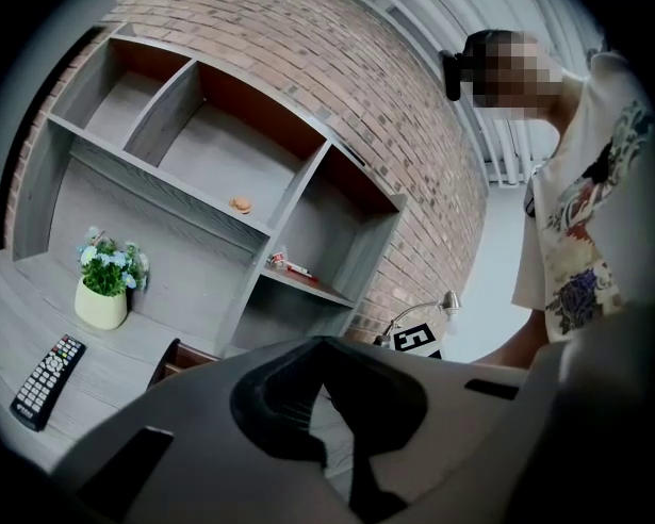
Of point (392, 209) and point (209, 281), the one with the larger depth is point (392, 209).
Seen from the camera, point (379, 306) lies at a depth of 65.3 cm.
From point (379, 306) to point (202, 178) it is 72.6 cm.
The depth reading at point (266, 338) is 43.9 cm.
